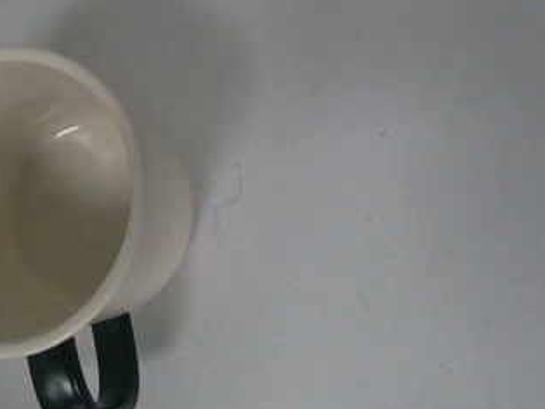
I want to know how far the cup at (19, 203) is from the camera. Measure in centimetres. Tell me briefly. The depth is 29.0 centimeters.
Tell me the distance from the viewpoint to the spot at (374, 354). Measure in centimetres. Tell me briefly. Roughly 27.5 centimeters from the viewpoint.
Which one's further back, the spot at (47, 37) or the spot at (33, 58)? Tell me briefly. The spot at (47, 37) is the farther one.
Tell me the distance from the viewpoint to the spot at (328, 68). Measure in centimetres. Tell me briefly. The camera is 28.5 centimeters from the spot at (328, 68).
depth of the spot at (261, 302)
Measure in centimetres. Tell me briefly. That's 28.0 centimeters.
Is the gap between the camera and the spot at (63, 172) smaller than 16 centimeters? No
